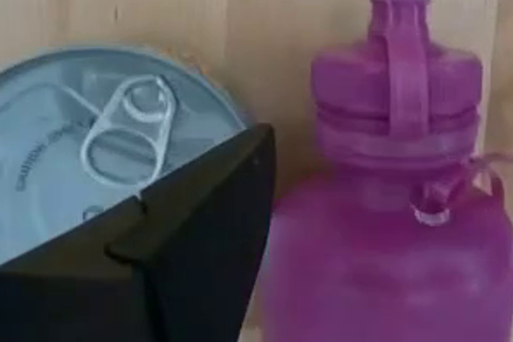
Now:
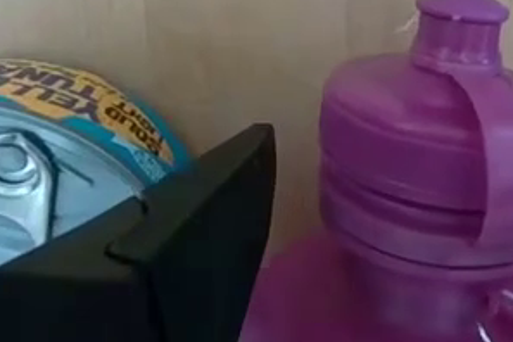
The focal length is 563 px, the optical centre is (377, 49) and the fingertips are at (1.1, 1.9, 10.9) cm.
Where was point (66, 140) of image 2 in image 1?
[189, 82]
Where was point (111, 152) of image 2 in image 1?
[218, 93]
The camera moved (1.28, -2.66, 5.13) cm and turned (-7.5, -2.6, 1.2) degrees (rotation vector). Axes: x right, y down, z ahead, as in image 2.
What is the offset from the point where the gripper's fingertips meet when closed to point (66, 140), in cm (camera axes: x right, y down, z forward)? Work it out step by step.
Same point in image 1: (189, 82)
Lens distortion: small
Without the rotation = (189, 82) rotated by (7.5, 2.6, -1.2) degrees = (217, 12)
Parallax in x = 217 - 66 = 151 px
Pixels from centre = 217 - 377 = -160 px
Depth = (focal length * move right - pixels from centre * move ahead) / parallax = (563 * 1.28 - (-160) * 5.13) / 151 = (720.64 - (-820.8)) / 151 = 1541.44 / 151 = 10.2 cm
Right of the camera = (x - centre x) * depth / focal length = (66 - 377) * 10.2 / 563 = -5.6 cm
Down from the camera = (y - centre y) * depth / focal length = (140 - 49) * 10.2 / 563 = 1.6 cm
From the fingertips = (right, down, depth) - fingertips = (-5.6, 1.6, 10.2) - (1.1, 1.9, 10.9) = (-6.7, -0.3, -0.7) cm
If I closed now, would that point be between the fingertips? no
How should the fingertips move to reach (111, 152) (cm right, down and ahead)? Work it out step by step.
Same point in image 1: (218, 93)
Lens distortion: small
Without the rotation = (218, 93) rotated by (7.5, 2.6, -1.2) degrees = (246, 22)
Parallax in x = 246 - 111 = 135 px
Pixels from centre = 246 - 377 = -131 px
Depth = (focal length * move right - pixels from centre * move ahead) / parallax = (563 * 1.28 - (-131) * 5.13) / 135 = (720.64 - (-672.03)) / 135 = 1392.67 / 135 = 10.3 cm
Right of the camera = (x - centre x) * depth / focal length = (111 - 377) * 10.3 / 563 = -4.9 cm
Down from the camera = (y - centre y) * depth / focal length = (152 - 49) * 10.3 / 563 = 1.9 cm
From the fingertips = (right, down, depth) - fingertips = (-4.9, 1.9, 10.3) - (1.1, 1.9, 10.9) = (-6.0, 0.0, -0.6) cm
If I closed now, would that point be between the fingertips? no
